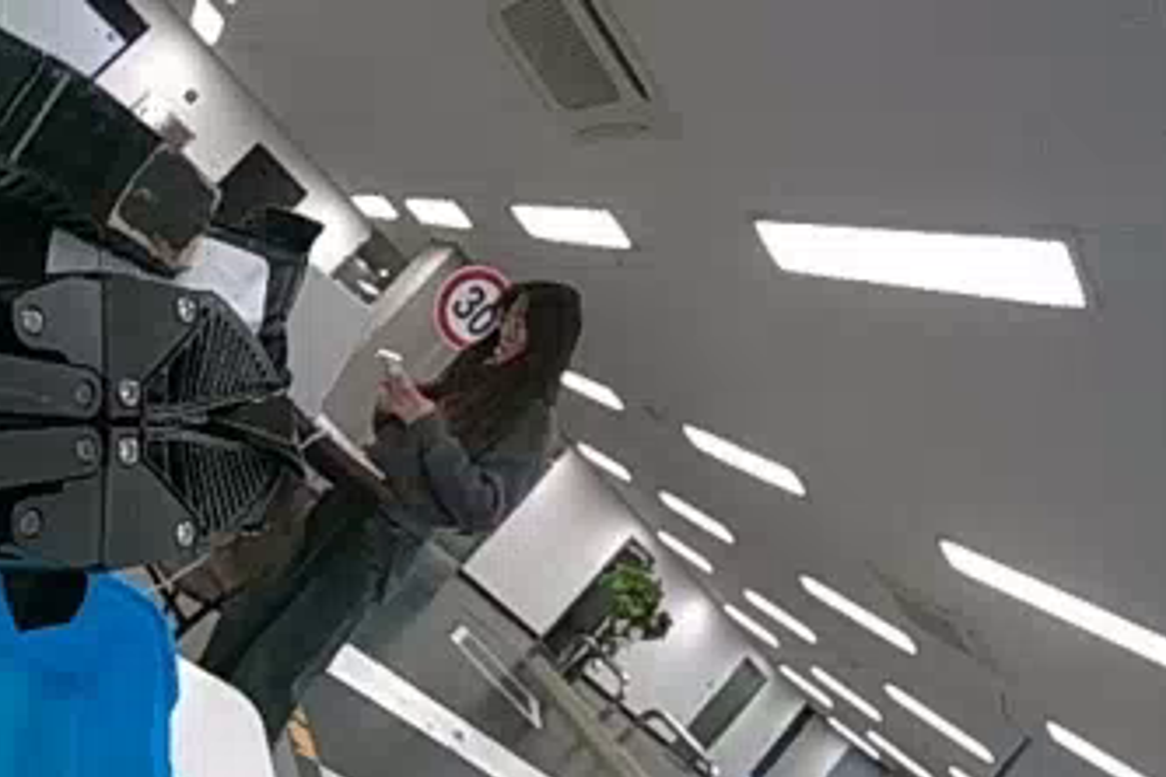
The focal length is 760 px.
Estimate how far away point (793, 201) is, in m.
2.91
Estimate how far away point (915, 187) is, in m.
2.41
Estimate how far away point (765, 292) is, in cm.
355.2
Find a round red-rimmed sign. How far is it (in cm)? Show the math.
Location: (463, 316)
Opposite edges: (455, 344), (480, 267)
Size in pixels = √((480 - 455)² + (344 - 267)²) = 81 px
True size ≈ 42.2 cm
Distance = focal length · true size / size in pixels = 760 · 42.2 / 81 = 396.0 cm
